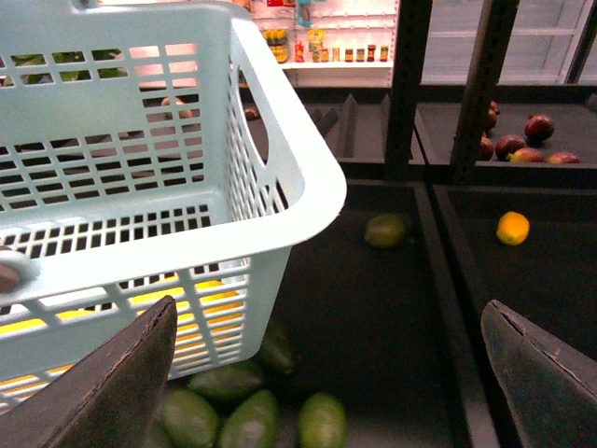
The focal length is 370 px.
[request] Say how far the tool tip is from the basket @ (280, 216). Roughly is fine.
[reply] 58 millimeters
